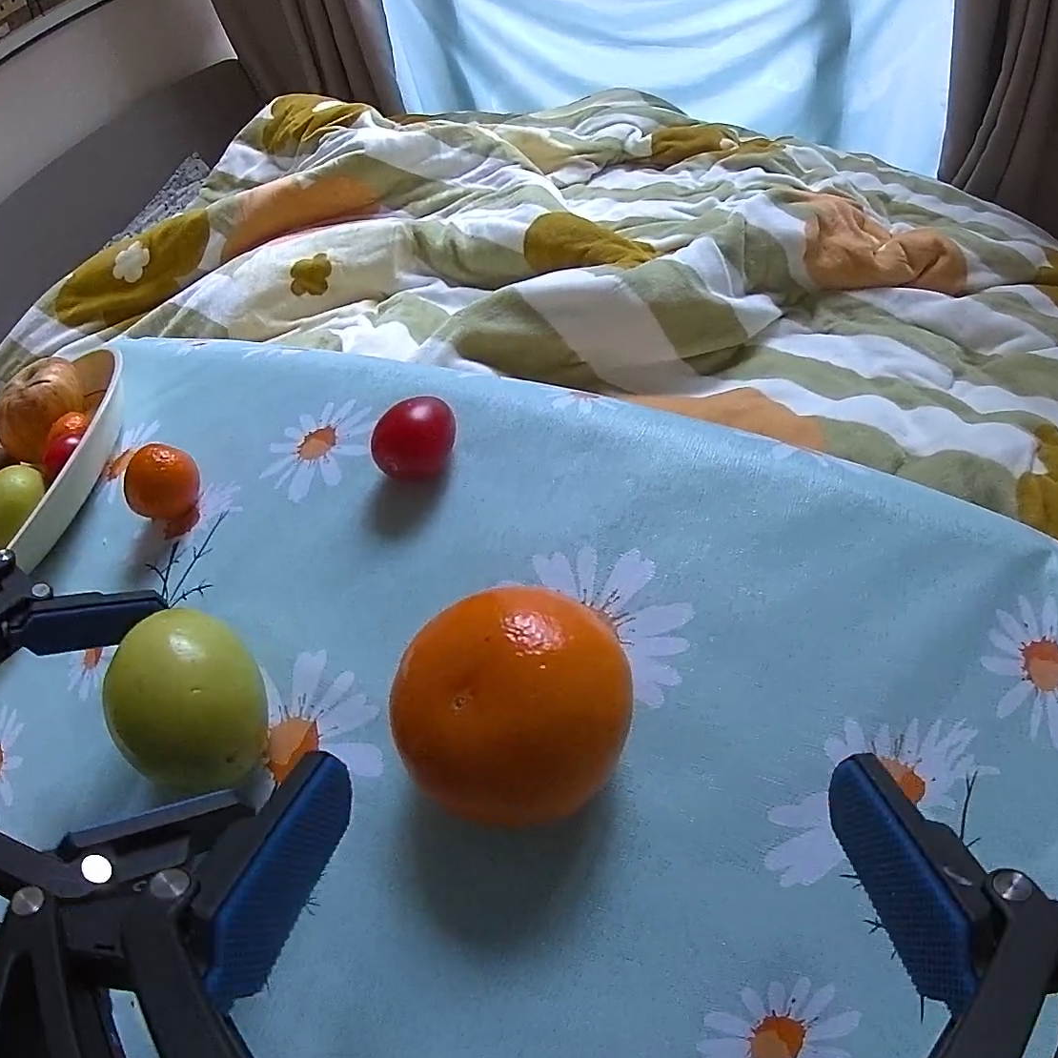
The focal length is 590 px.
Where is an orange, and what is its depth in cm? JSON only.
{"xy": [512, 696], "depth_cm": 11.8}
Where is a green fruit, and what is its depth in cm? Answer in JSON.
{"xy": [183, 696], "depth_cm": 12.8}
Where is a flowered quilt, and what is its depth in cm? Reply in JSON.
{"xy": [808, 295], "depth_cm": 54.7}
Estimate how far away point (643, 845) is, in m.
0.14
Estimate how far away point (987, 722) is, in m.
0.14
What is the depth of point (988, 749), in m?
0.14
